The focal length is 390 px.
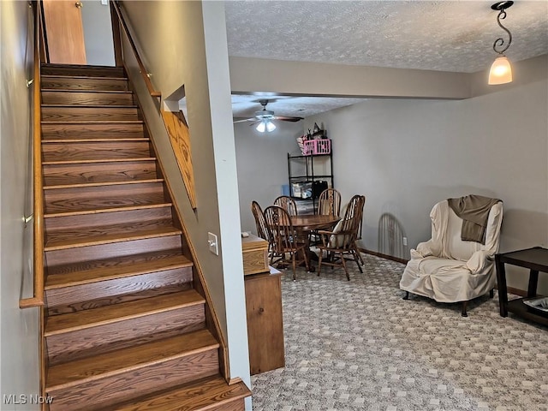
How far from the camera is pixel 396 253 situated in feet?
18.0

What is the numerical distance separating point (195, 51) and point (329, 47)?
4.27 feet

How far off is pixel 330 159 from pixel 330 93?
3.33m

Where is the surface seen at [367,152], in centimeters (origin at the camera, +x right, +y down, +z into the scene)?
(142, -80, 584)

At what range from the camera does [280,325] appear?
106 inches

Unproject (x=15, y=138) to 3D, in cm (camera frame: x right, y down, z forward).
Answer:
(-123, -32, 184)

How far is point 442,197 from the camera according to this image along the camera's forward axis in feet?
15.4

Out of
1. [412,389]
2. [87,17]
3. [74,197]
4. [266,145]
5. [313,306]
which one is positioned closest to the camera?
[412,389]

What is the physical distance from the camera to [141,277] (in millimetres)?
2422

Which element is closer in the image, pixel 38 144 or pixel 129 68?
pixel 38 144

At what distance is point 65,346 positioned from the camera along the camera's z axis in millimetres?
2041

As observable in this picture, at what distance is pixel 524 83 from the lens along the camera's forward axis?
3680 mm

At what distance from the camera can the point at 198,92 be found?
6.69 feet

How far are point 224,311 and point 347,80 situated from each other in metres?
2.42

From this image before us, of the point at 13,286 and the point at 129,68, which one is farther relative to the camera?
the point at 129,68

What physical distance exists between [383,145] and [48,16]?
5104 millimetres

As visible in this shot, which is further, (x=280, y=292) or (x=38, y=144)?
(x=280, y=292)

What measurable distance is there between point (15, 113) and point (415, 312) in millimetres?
3434

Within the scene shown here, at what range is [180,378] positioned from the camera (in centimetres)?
208

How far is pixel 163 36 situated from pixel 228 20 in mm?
586

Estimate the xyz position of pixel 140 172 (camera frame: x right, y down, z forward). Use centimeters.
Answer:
(-111, -28, 322)

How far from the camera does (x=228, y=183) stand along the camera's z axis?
6.39ft

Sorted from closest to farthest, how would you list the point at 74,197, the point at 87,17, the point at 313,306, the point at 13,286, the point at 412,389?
the point at 13,286 → the point at 412,389 → the point at 74,197 → the point at 313,306 → the point at 87,17
